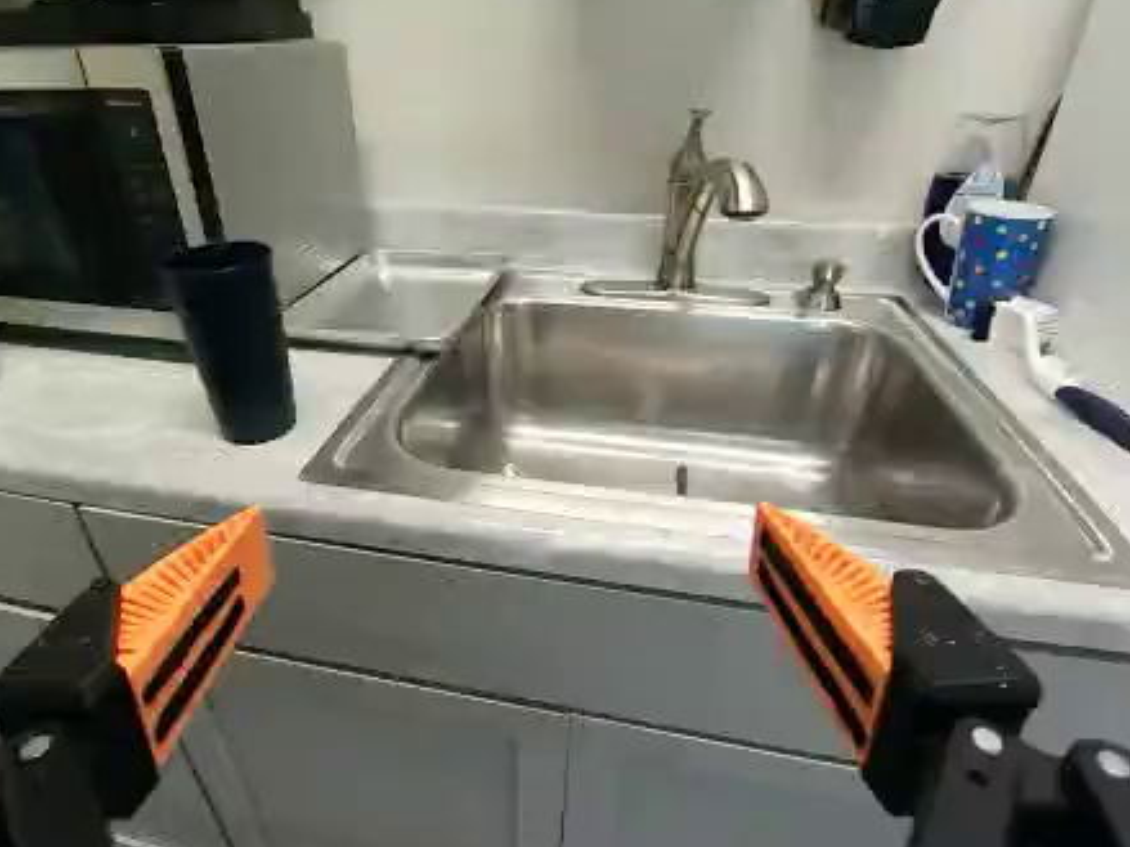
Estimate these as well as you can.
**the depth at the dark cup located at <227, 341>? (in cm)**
Roughly 50.8 cm from the viewpoint.

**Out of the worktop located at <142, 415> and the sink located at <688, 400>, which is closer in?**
Pretty sure it's the worktop.

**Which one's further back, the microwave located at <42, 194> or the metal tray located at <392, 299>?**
I'd go with the metal tray.

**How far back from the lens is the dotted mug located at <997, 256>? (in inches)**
Around 27.5 in.

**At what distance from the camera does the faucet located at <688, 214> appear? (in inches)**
Estimated at 30.6 in.

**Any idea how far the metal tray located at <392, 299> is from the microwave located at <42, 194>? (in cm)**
The distance is about 40.7 cm.

